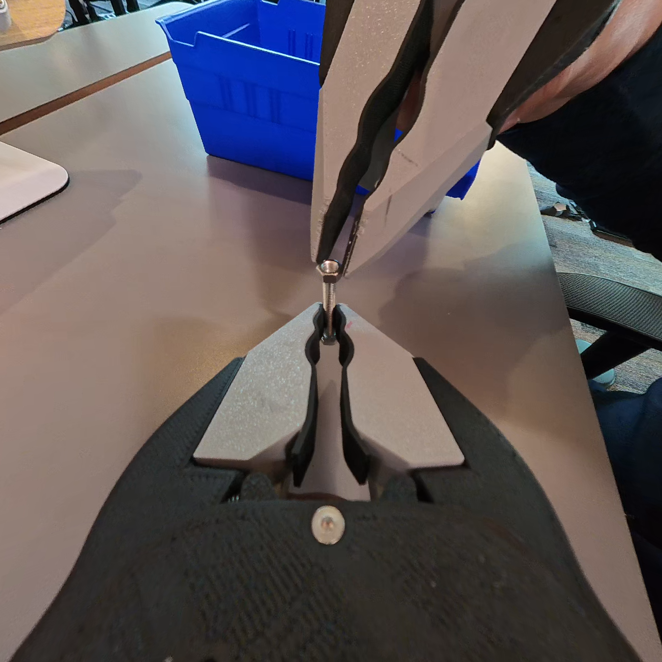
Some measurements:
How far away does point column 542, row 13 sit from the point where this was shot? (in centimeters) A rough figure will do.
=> about 8 centimeters
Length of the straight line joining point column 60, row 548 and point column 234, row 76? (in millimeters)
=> about 341 millimeters
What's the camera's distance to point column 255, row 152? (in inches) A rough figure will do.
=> about 12 inches
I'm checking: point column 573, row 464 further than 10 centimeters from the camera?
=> yes
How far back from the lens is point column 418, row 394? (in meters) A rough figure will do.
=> about 0.08 meters
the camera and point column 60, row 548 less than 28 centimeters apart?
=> yes
